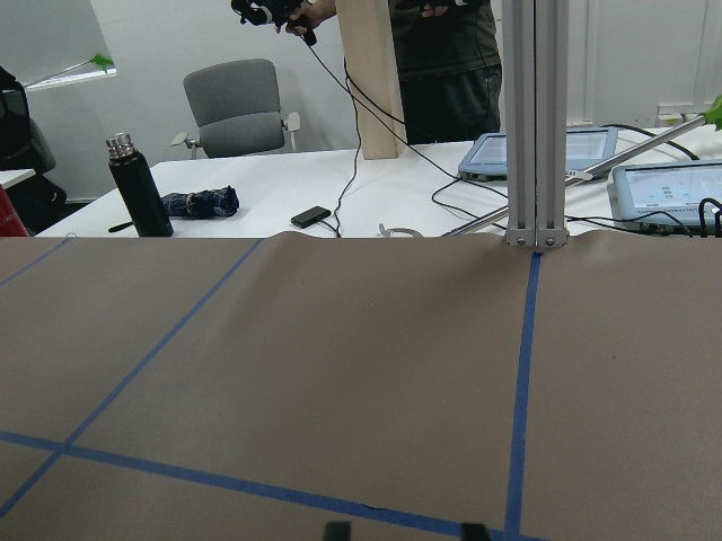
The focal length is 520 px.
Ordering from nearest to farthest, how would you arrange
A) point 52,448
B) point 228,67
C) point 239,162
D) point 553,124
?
1. point 52,448
2. point 553,124
3. point 239,162
4. point 228,67

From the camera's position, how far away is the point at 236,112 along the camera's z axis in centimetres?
247.5

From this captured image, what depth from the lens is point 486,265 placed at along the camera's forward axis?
61.7cm

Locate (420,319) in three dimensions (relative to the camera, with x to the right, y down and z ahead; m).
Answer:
(0.063, 0.054, 0.552)

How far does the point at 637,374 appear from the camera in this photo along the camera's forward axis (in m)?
0.433

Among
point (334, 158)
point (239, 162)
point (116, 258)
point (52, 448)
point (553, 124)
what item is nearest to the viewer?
point (52, 448)

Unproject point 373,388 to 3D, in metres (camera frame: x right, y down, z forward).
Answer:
(0.012, 0.110, 0.477)

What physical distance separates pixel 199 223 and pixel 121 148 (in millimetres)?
223

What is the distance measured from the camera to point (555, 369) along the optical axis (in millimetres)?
457

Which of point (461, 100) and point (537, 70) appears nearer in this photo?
point (537, 70)

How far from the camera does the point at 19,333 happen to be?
68.1cm

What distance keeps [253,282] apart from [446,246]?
0.842 ft

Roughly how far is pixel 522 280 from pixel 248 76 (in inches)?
86.30

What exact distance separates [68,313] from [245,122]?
75.62 inches

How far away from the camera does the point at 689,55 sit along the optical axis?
208.1 centimetres

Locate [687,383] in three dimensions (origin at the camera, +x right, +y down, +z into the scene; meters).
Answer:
(0.262, 0.093, 0.416)

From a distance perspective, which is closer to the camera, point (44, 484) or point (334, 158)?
point (44, 484)

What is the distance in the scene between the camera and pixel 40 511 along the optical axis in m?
0.424

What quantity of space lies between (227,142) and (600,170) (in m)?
1.926

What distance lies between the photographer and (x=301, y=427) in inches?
17.78

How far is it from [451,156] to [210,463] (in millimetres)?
972

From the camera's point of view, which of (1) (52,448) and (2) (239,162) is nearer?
(1) (52,448)

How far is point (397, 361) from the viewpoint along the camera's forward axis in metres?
0.503
